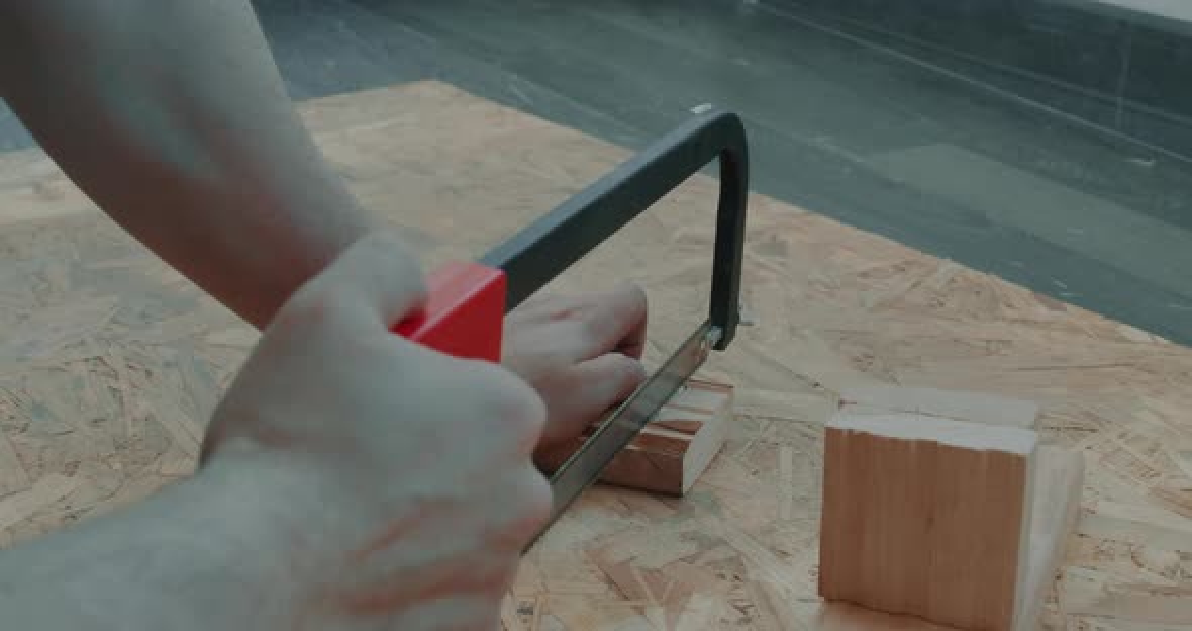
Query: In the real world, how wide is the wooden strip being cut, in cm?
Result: 4.2 centimeters
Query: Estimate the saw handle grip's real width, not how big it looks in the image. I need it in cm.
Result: 4.2 centimeters
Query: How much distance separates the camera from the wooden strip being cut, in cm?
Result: 121.7 centimeters
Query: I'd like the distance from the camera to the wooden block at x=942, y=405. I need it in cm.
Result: 112.1 centimeters
